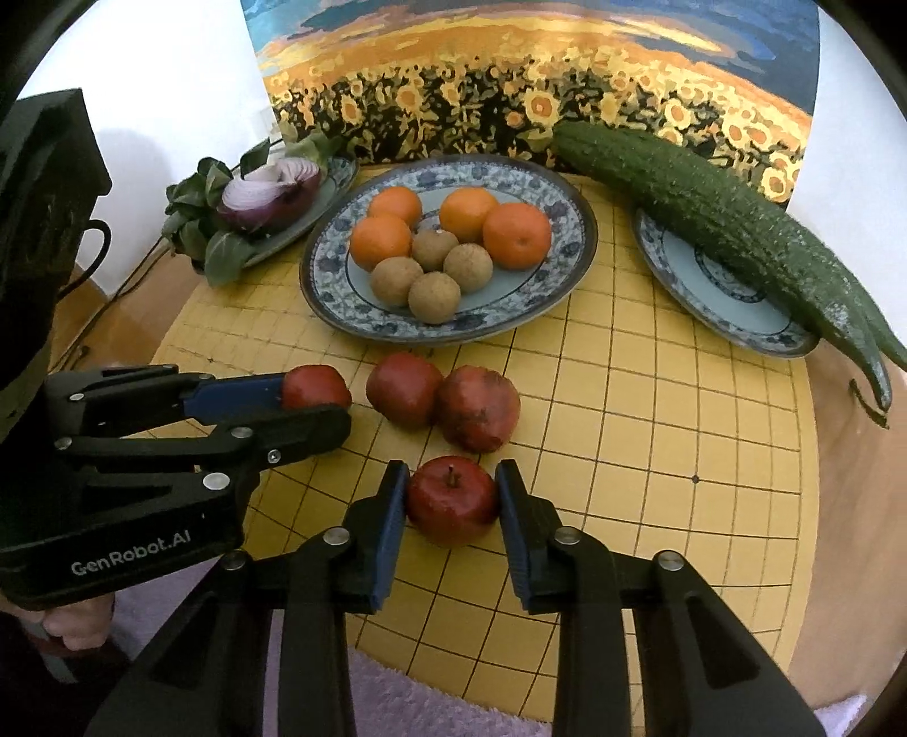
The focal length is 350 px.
Question: Compared with the right side of the image, does the left side show more or less of the long bumpy cucumber at (694, 198)?
Answer: Less.

Question: Splitting the picture with one vertical line so the long bumpy cucumber at (694, 198) and the small brown fruit at (467, 265) land on different sides, which side gets the small brown fruit at (467, 265): left or right?
Answer: Left.

